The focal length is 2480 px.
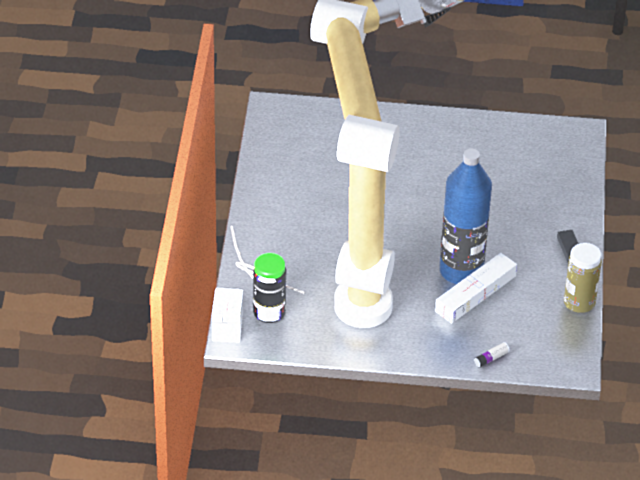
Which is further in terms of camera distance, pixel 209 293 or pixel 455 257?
pixel 209 293

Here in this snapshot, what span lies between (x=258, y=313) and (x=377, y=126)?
1.702ft

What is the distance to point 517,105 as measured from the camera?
620.0 centimetres

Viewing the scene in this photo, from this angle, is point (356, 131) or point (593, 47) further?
point (593, 47)

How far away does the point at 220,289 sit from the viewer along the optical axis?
186.24 inches

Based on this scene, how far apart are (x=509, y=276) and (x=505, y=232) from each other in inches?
5.37

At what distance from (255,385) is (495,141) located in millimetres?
830

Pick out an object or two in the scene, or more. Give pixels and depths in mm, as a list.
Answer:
- bottle (465, 219): 4723 mm
- box (476, 288): 4797 mm

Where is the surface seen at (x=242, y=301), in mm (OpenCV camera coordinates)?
(-148, 118, 4744)

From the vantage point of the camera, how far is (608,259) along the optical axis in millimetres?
5830

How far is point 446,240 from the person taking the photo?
15.719 feet

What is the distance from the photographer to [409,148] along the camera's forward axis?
201.62 inches

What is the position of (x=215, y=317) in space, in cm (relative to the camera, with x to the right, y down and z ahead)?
(-19.7, 14.6, 468.7)

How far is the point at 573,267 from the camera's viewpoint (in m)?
4.725

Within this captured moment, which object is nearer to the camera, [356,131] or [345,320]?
[356,131]

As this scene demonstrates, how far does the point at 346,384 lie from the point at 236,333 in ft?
2.839

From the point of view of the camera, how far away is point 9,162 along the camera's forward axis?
19.743 ft

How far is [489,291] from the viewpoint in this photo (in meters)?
4.822
